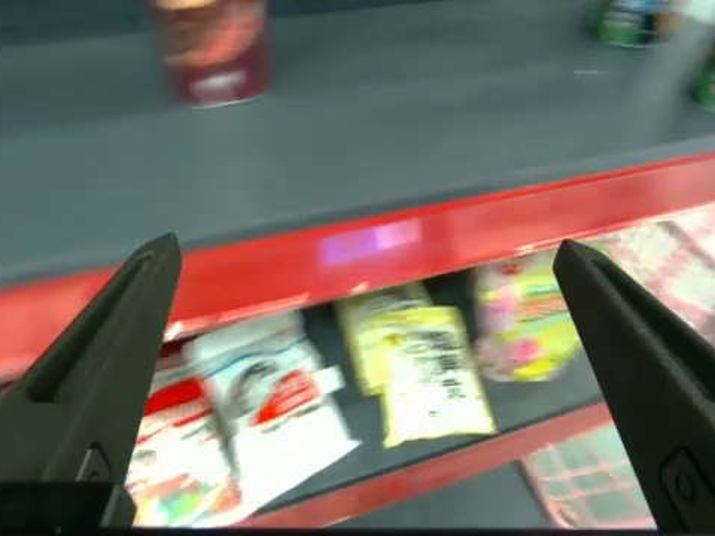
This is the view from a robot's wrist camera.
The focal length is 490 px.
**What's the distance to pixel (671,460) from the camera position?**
about 3.4 in

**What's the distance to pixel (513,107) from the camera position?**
about 13.6 in

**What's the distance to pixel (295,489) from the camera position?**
about 21.9 in

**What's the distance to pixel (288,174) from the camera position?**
about 11.0 in

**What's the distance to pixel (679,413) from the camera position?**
about 3.3 in

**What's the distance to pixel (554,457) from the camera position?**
about 42.5 in

